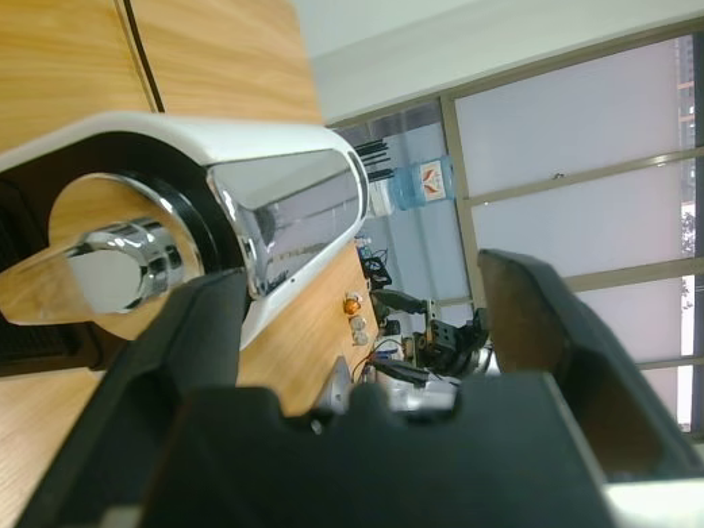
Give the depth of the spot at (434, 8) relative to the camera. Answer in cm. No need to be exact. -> About 184 cm.
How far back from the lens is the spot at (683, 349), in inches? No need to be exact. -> About 86 in.
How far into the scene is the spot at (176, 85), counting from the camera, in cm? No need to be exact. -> About 48 cm.
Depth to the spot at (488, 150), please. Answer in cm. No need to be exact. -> About 217 cm.
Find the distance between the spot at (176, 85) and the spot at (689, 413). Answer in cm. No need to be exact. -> About 300 cm.
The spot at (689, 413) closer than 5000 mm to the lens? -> Yes.
